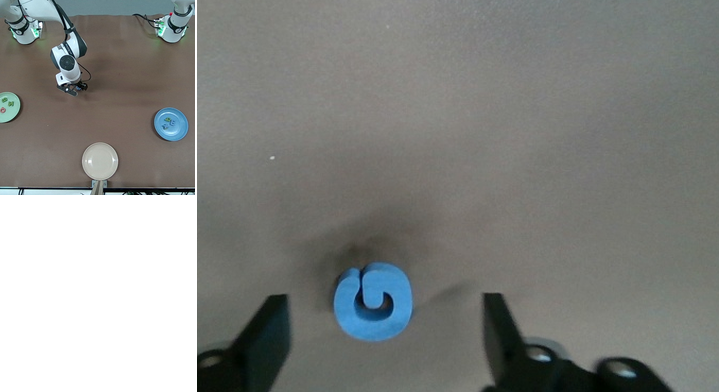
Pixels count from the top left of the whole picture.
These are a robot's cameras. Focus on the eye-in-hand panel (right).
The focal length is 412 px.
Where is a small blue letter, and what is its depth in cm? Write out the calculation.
Pixel: (373, 303)
Endpoints: (333, 302), (412, 302)
Size in the image = 412 − 333 = 79 px
Actual size ≈ 3.1 cm
Depth = focal length × actual size ÷ size in the image = 412 × 3.1 ÷ 79 = 16.2 cm
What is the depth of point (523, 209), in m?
0.166
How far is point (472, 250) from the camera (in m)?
0.168
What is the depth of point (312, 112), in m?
0.153
